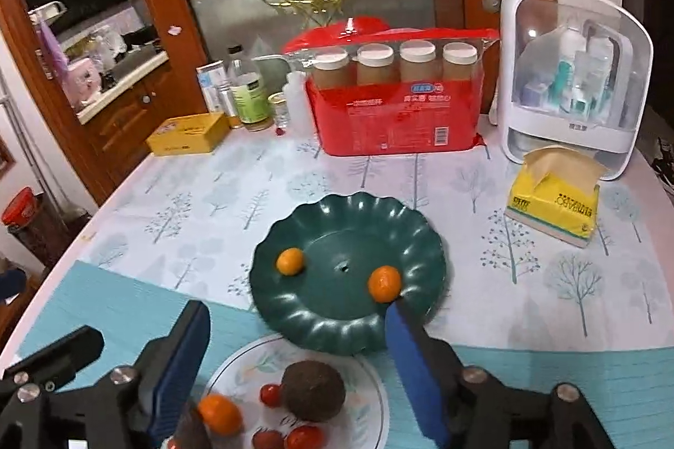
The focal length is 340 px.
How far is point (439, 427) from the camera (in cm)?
6.9
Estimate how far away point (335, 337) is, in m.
0.353
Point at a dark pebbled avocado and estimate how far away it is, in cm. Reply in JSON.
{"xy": [313, 389], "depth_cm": 27.7}
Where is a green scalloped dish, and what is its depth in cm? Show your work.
Location: (325, 310)
Endpoints: (251, 287), (446, 259)
Size in pixels = √((446 − 251)² + (287 − 259)²) = 197 px
Actual size ≈ 23.7 cm
Distance = focal length × actual size / size in pixels = 340 × 23.7 / 197 = 40.9 cm
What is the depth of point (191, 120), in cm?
76.3
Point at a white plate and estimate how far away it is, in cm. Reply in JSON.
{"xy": [356, 432], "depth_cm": 28.2}
